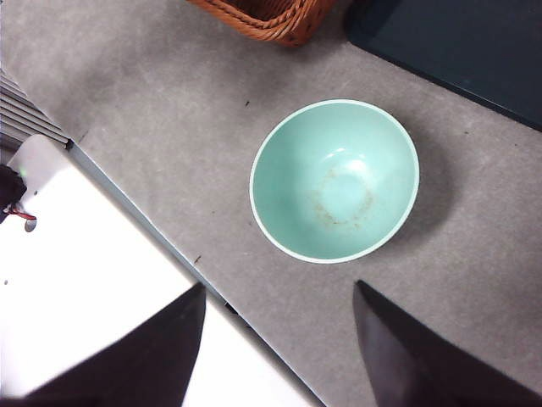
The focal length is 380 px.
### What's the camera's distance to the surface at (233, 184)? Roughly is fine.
36 centimetres

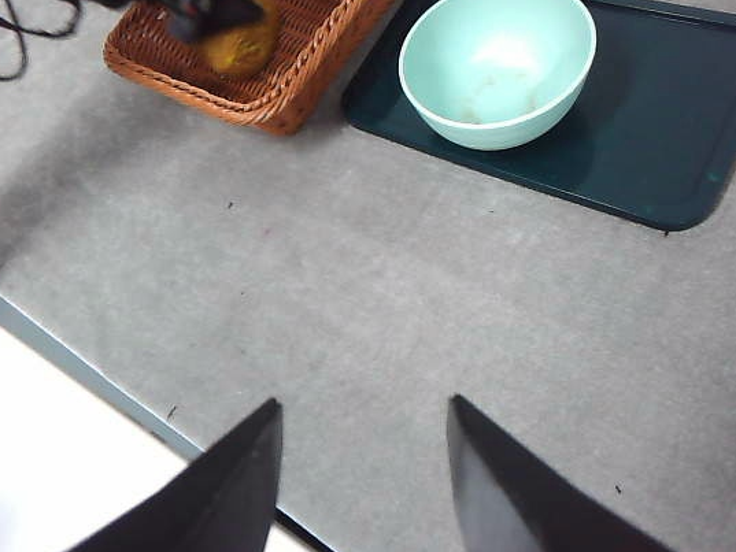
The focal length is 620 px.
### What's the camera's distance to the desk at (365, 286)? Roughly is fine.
41 centimetres

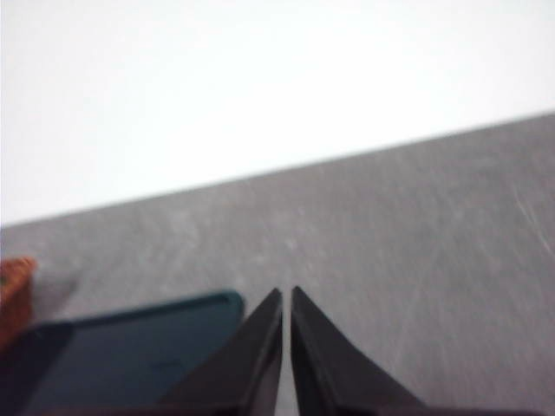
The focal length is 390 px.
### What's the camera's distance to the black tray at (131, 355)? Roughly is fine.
38 centimetres

